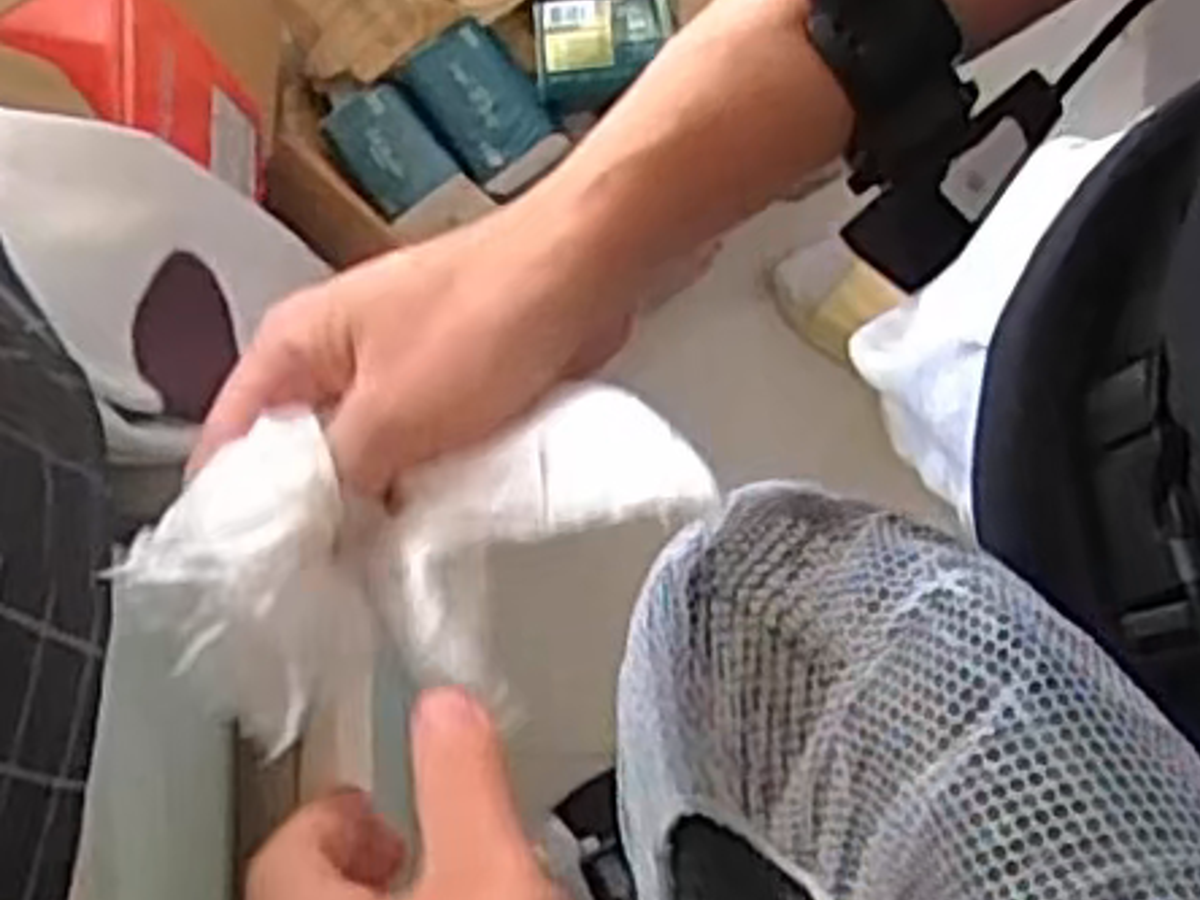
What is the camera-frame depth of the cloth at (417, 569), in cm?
38.3
